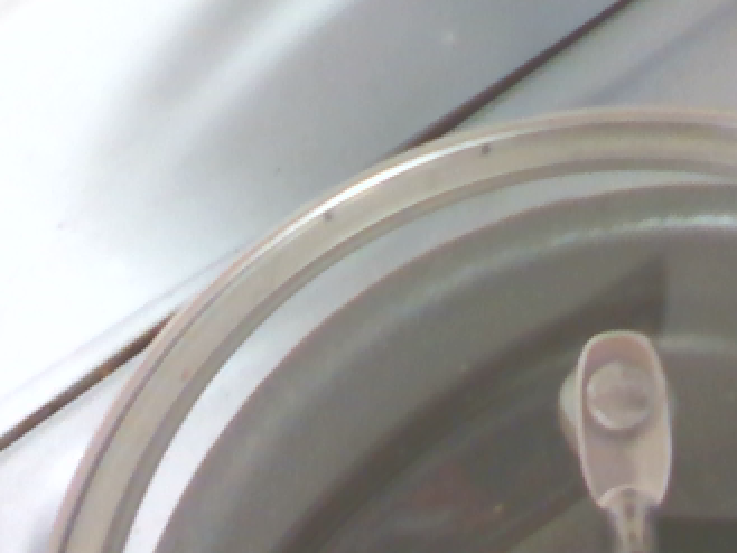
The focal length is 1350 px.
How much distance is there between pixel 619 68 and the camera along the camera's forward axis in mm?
314

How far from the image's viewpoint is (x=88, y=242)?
0.276 metres

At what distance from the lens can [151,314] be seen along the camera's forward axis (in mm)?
317

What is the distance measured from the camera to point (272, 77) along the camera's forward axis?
263 mm

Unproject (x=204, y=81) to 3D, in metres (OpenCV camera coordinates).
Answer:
(-0.031, -0.037, 0.253)

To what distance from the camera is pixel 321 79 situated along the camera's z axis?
273mm

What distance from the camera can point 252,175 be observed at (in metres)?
0.289

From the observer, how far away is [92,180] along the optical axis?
0.260m

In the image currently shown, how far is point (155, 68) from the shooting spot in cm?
24.2

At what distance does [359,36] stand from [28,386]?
4.52 inches

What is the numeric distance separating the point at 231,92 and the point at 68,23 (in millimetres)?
45

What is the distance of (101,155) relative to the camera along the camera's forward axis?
0.836 feet

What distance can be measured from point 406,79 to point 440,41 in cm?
1.2

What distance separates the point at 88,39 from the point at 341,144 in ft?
0.272

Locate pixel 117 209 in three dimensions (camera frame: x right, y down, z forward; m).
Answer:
(-0.050, -0.013, 0.272)

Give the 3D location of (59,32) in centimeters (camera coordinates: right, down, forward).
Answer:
(-5.1, -4.0, 22.3)
